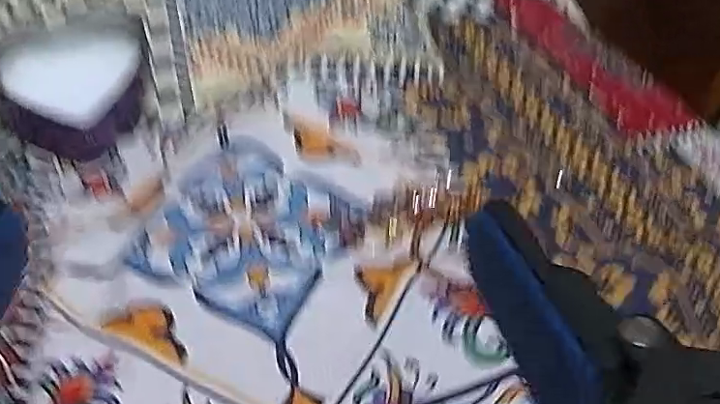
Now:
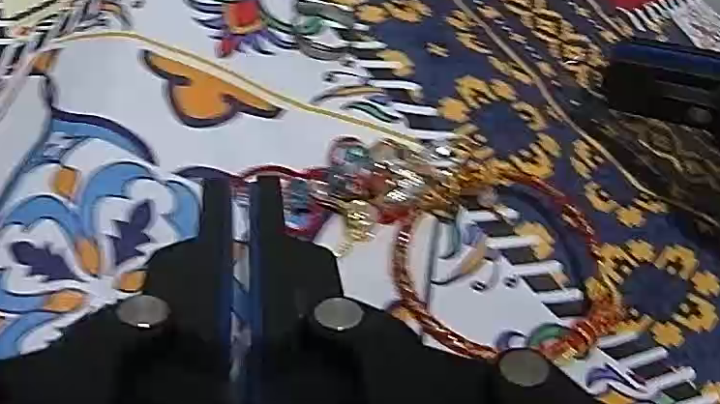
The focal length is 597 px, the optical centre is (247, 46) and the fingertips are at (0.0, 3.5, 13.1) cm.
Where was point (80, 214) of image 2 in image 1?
[237, 188]
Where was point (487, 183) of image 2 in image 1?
[482, 209]
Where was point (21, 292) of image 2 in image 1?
[195, 220]
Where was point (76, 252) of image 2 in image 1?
[231, 203]
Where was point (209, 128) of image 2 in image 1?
[317, 161]
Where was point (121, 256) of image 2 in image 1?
[255, 208]
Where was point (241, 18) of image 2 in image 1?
[347, 108]
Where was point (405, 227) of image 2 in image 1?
[422, 226]
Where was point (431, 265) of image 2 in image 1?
[436, 246]
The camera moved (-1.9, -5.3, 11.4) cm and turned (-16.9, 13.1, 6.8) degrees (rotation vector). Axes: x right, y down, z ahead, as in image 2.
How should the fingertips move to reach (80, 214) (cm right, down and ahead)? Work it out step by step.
In image 1: (237, 188)
Lens distortion: small
With the camera's turn undone = (237, 188) rotated by (16.9, -13.1, -6.8) degrees = (106, 19)
Disparity in y = 19 - 214 = -195 px
Pixels from centre = 19 - 46 = -27 px
Depth = (focal length * move down - pixels from centre * move ahead) / disparity = (597 * (-5.3) - (-27) * 11.4) / (-195) = (-3164.1 - (-307.8)) / (-195) = -2856.3 / (-195) = 14.6 cm
Right of the camera: about -4.3 cm
Down from the camera: about 4.3 cm
From the fingertips = (right, down, depth) - fingertips = (-4.3, 4.3, 14.6) - (0.0, 3.5, 13.1) = (-4.3, 0.8, 1.5) cm
Would the fingertips close on that exact spot? maybe
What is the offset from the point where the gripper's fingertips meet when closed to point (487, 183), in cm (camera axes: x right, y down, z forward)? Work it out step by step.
In image 1: (482, 209)
Lens distortion: large, but it has little effect on this depth
With the camera's turn undone = (482, 209) rotated by (16.9, -13.1, -6.8) degrees = (336, 6)
Disparity in y = 6 - 183 = -177 px
Pixels from centre = 6 - 46 = -40 px
Depth = (focal length * move down - pixels from centre * move ahead) / disparity = (597 * (-5.3) - (-40) * 11.4) / (-177) = (-3164.1 - (-456)) / (-177) = -2708.1 / (-177) = 15.3 cm
Right of the camera: about 6.7 cm
Down from the camera: about 3.8 cm
From the fingertips = (right, down, depth) - fingertips = (6.7, 3.8, 15.3) - (0.0, 3.5, 13.1) = (6.7, 0.3, 2.2) cm
Would the fingertips close on that exact spot? no
